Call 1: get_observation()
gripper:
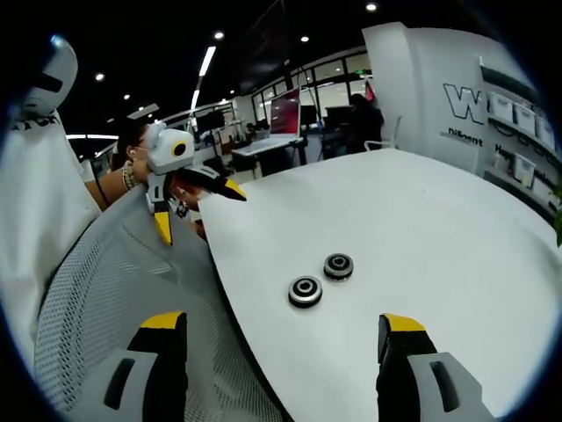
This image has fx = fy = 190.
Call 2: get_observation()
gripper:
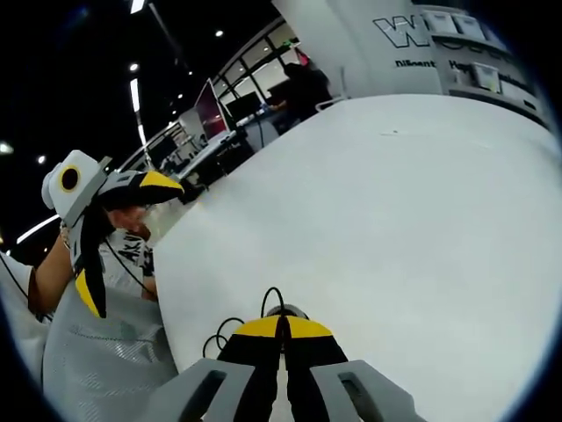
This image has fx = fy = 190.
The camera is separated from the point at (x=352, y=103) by 664 mm.
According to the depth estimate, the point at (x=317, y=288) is 172 mm from the camera.
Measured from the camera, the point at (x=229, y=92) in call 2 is 2984 mm away.
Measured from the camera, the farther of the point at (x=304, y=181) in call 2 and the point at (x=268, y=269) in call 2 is the point at (x=304, y=181) in call 2.
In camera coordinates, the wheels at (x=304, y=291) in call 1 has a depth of 215 mm.
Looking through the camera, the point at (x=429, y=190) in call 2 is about 181 mm away.
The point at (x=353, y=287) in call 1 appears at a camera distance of 228 mm.
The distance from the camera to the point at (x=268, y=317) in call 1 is 211 mm.
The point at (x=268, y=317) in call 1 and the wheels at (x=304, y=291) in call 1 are 58 mm apart.
